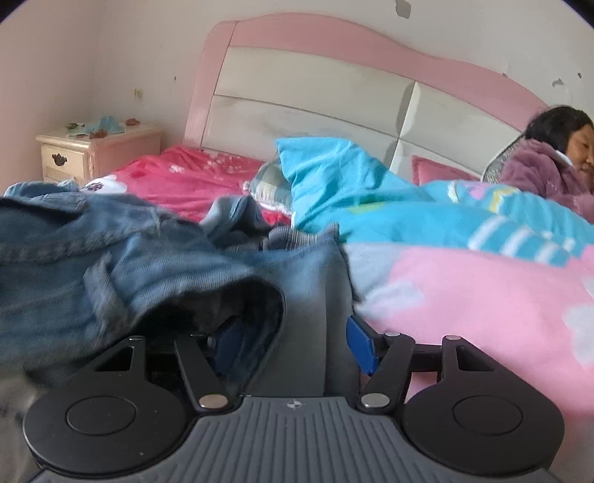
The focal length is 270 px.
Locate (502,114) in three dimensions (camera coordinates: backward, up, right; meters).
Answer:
(-0.532, 0.392, 0.568)

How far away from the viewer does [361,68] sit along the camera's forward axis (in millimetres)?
609

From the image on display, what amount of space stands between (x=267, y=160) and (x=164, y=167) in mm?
300

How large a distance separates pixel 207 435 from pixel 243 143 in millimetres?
843

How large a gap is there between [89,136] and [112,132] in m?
0.09

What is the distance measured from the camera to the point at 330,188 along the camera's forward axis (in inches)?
13.19

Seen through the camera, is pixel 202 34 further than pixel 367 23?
Yes

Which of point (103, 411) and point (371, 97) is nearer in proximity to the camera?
point (103, 411)

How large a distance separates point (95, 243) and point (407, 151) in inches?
28.84

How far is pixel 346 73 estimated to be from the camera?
24.61 inches

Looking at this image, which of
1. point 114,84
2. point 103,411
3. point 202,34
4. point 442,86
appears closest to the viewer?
point 103,411

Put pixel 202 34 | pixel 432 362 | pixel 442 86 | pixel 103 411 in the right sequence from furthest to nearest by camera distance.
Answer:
pixel 202 34 > pixel 442 86 > pixel 432 362 > pixel 103 411

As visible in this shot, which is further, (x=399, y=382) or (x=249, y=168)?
(x=249, y=168)

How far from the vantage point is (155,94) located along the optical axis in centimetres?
89.6

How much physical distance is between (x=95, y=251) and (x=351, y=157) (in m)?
0.33

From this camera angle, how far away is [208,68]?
72.6 cm

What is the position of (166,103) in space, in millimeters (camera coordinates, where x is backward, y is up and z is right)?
(-902, 609, -512)

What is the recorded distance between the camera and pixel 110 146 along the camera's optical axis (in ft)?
2.40

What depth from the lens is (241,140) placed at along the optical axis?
0.78 m

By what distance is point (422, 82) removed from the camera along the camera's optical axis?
578mm

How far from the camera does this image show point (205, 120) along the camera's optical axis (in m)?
0.80

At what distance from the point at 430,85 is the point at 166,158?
2.491 ft

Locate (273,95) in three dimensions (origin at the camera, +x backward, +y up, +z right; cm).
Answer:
(-70.3, 46.4, -6.3)
